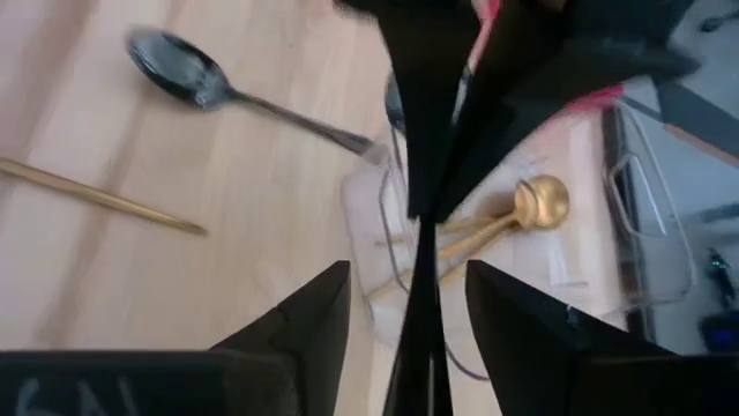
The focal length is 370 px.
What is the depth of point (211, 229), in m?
0.241
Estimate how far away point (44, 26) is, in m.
0.228
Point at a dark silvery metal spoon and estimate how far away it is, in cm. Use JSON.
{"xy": [173, 62], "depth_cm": 24.0}
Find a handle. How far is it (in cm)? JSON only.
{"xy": [350, 140], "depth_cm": 30.0}
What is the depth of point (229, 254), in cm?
24.1
